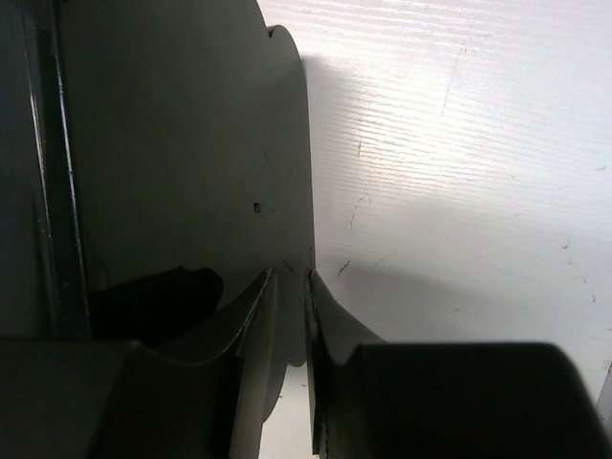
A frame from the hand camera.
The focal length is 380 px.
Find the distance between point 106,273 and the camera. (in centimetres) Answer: 8.6 cm
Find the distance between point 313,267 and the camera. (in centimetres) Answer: 25.2 cm
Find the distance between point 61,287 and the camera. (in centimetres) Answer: 7.7 cm
